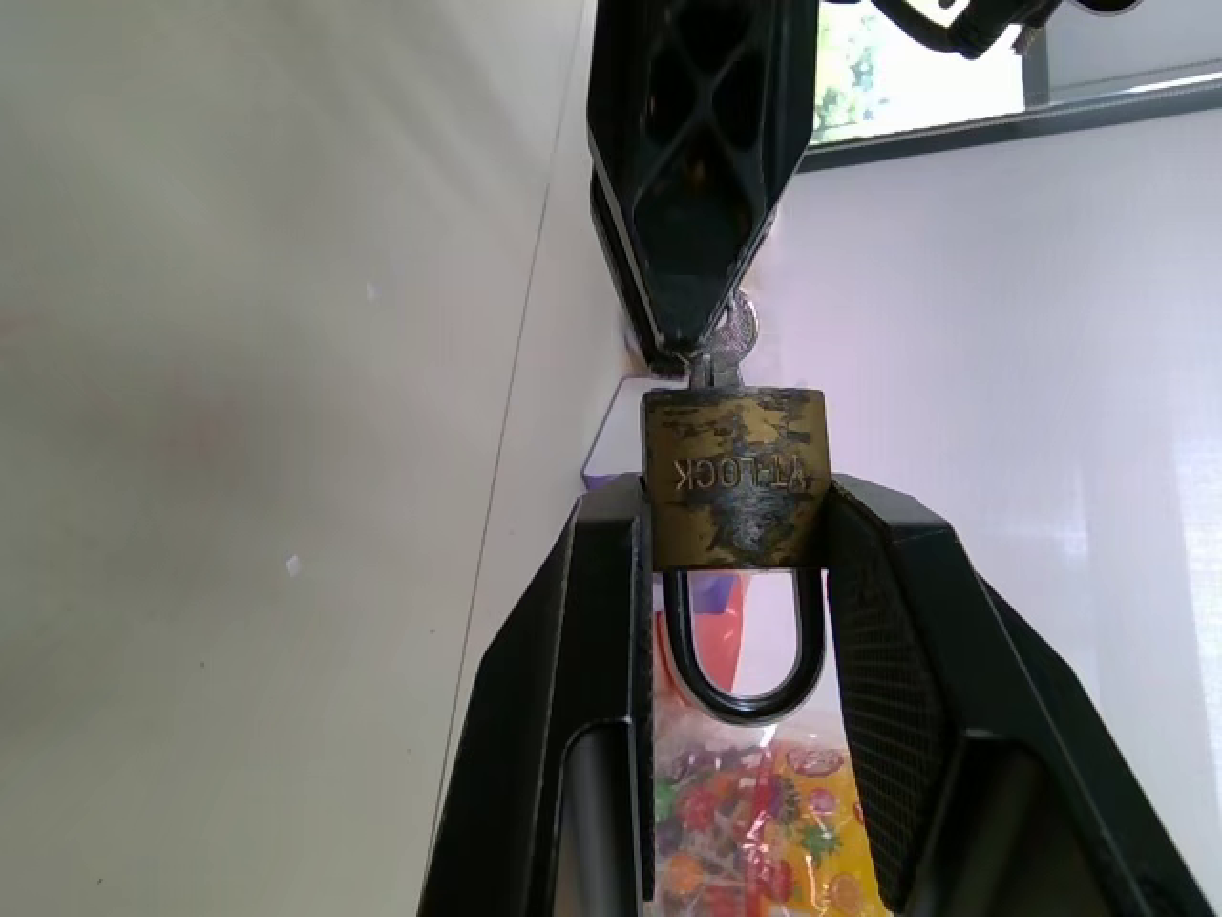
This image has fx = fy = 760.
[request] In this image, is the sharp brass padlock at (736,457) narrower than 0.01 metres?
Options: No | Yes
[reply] No
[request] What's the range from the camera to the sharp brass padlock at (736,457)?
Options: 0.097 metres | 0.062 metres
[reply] 0.097 metres
